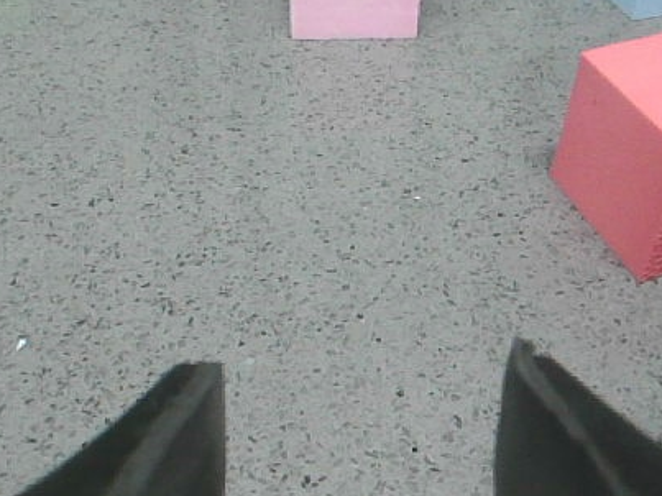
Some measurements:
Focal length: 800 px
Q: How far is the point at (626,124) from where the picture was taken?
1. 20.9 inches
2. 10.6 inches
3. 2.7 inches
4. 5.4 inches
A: 2.
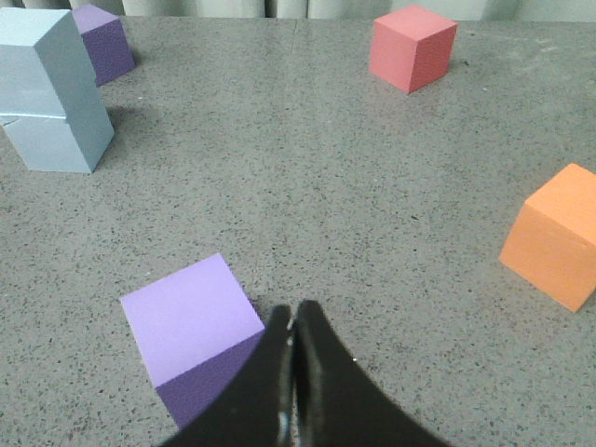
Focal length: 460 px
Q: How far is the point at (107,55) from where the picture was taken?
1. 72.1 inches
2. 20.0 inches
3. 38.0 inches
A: 2.
